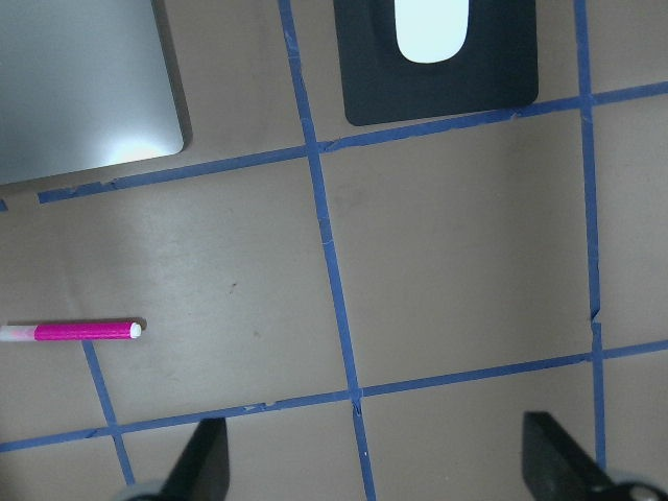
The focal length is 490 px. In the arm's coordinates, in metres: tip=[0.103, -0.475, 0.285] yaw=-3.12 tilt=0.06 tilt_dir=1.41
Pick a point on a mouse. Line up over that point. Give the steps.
Mouse: at (430, 29)
Where the gripper would land: (353, 259)
Offset right in the image ≈ 0.064 m
Offset up in the image ≈ 0.190 m
Image right, in the arm's axes = (cos(yaw), sin(yaw)) = (cos(-3.12), sin(-3.12)) = (-1.000, -0.022)
Image up, in the arm's axes = (-sin(yaw), cos(yaw)) = (0.022, -1.000)
Move = offset right * image right + offset up * image up = 0.064 * (-1.000, -0.022) + 0.190 * (0.022, -1.000) = (-0.060, -0.191) m
New position = tip + move = (0.103, -0.475) + (-0.060, -0.191) = (0.043, -0.666) m
Distance to move = sqrt((-0.060)^2 + (-0.191)^2) = 0.200 m
Lined up already (within 0.02 m)? 0.200 >= 0.02, so no
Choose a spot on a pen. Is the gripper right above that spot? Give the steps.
Pen: at (73, 332)
Where the gripper would land: (353, 259)
Offset right in the image ≈ -0.262 m
Offset up in the image ≈ -0.061 m
Image right, in the arm's axes = (cos(yaw), sin(yaw)) = (cos(-3.12), sin(-3.12)) = (-1.000, -0.022)
Image up, in the arm's axes = (-sin(yaw), cos(yaw)) = (0.022, -1.000)
Move = offset right * image right + offset up * image up = -0.262 * (-1.000, -0.022) + (-0.061) * (0.022, -1.000) = (0.261, 0.067) m
New position = tip + move = (0.103, -0.475) + (0.261, 0.067) = (0.364, -0.408) m
Distance to move = sqrt(0.261^2 + 0.067^2) = 0.269 m
Lined up (within 0.02 m)? 0.269 >= 0.02, so no
